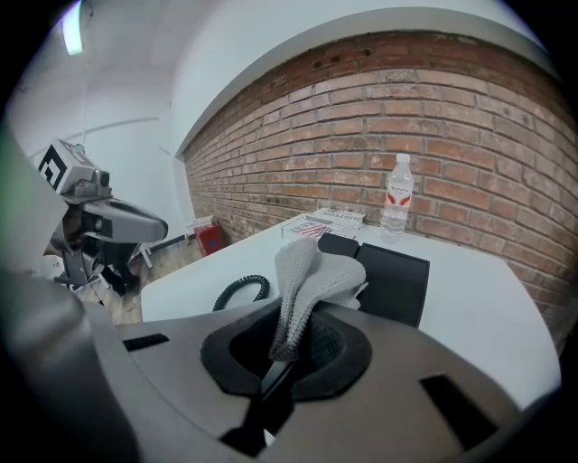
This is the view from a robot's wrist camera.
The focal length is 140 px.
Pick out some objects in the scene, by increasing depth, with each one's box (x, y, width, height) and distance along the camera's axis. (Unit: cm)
- black coiled cable: [213, 275, 57, 37]; 17.4 cm
- clear plastic bottle: [380, 154, 34, 87]; 25.4 cm
- white cardboard box: [282, 208, 83, 32]; 38.2 cm
- red box: [194, 224, 31, 32]; 113.5 cm

